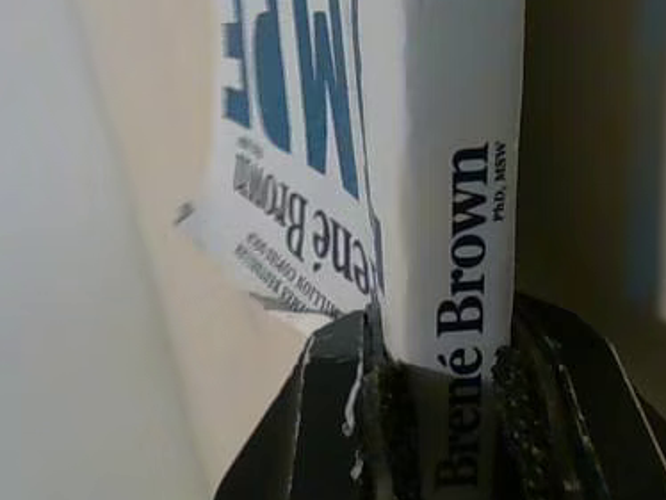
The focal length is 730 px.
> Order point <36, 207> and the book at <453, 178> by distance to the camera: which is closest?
The book at <453, 178> is nearer the lens.
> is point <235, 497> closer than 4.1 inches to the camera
yes
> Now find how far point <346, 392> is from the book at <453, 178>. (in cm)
roughly 2.4 centimeters
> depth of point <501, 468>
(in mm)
About 74 millimeters.
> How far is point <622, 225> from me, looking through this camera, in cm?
The camera is 8.6 centimeters from point <622, 225>.
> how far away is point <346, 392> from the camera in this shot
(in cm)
Maybe 7.3 centimeters.
